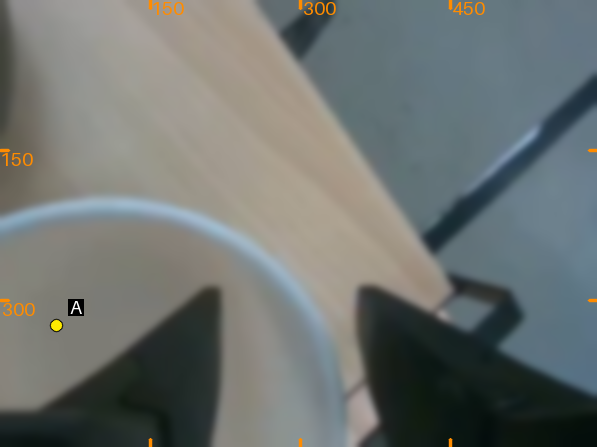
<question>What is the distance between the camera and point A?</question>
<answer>16.2 cm.</answer>
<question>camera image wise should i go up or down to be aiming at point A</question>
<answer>Down.</answer>
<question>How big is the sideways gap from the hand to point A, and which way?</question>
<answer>Left 7.0 cm.</answer>
